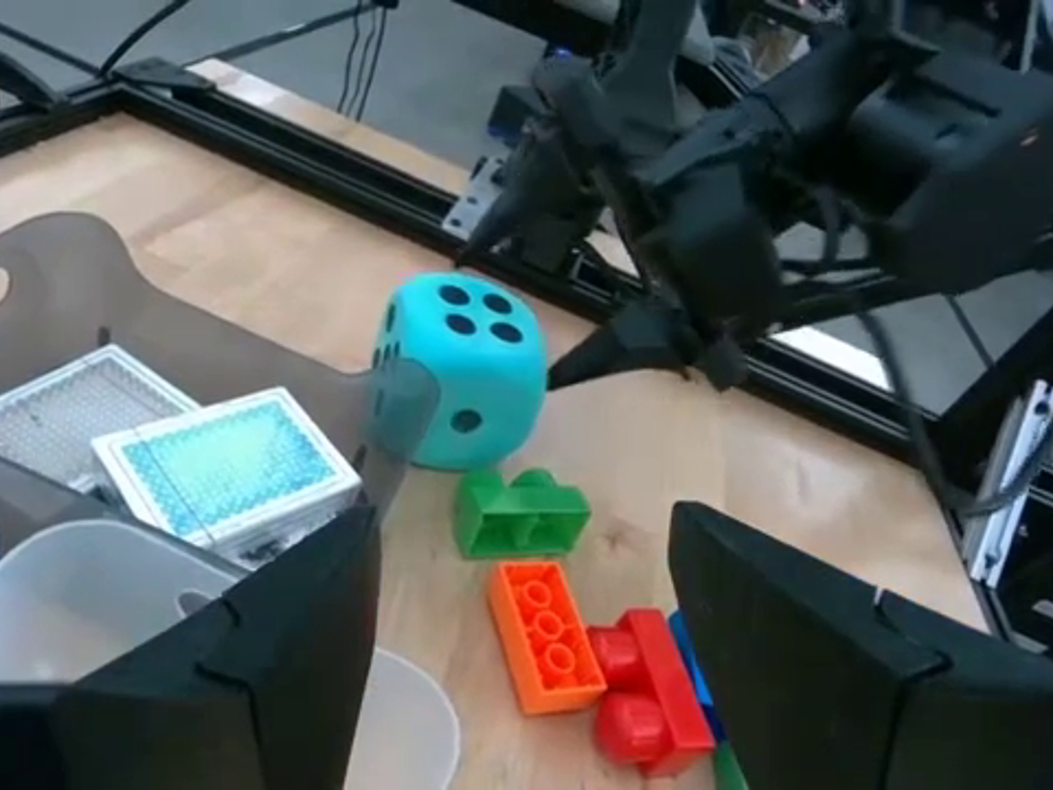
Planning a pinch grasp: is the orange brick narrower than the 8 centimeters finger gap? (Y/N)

Y.

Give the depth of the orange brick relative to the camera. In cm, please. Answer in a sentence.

The depth of the orange brick is 31.4 centimeters.

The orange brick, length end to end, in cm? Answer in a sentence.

The true length of the orange brick, not its pixel size, is 6.8 centimeters.

